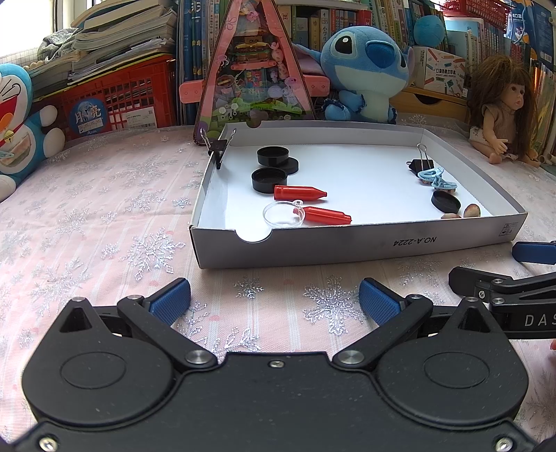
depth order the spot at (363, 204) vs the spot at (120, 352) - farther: The spot at (363, 204).
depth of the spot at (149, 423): 1.4 inches.
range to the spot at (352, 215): 8.4 inches.
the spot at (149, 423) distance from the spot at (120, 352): 1.0 inches.
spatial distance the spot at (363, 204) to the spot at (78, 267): 9.8 inches.
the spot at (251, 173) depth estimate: 10.6 inches.
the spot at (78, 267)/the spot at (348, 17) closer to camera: The spot at (78, 267).
